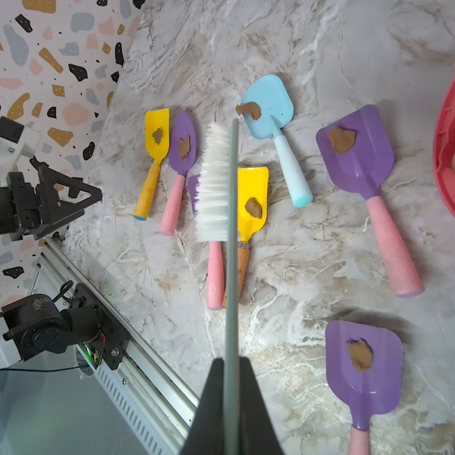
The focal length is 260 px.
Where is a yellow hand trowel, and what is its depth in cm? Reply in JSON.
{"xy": [157, 117], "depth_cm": 49.4}
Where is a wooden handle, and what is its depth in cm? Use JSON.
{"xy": [149, 187], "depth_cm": 47.8}
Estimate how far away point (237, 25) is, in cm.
44.5
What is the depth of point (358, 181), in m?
0.302
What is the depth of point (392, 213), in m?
0.286
